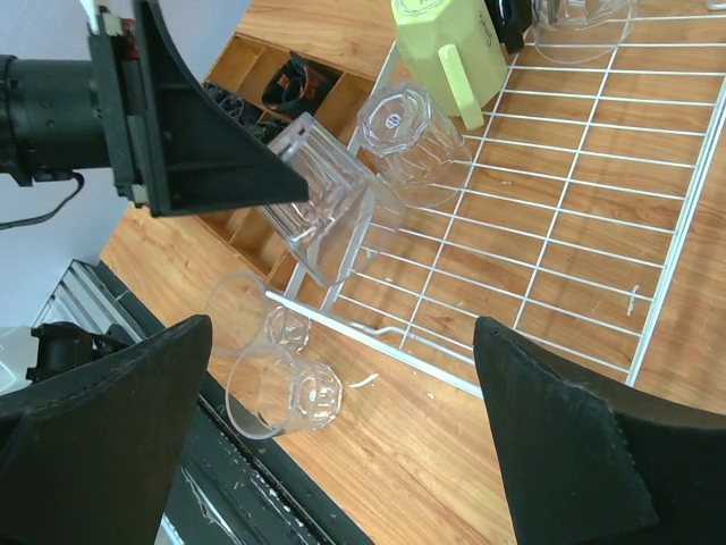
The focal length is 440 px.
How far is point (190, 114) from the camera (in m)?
0.219
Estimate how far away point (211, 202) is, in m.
0.235
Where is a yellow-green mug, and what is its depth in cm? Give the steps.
Location: (447, 42)
Edges: (411, 72), (498, 42)
Size in the image = √((498 − 411)² + (72 − 42)²) = 92 px
Real size ≈ 7.8 cm
Depth = focal length × real size ÷ size in the image = 440 × 7.8 ÷ 92 = 37.3 cm
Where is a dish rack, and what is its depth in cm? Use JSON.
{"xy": [558, 243], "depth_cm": 39.2}
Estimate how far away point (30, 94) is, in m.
0.213
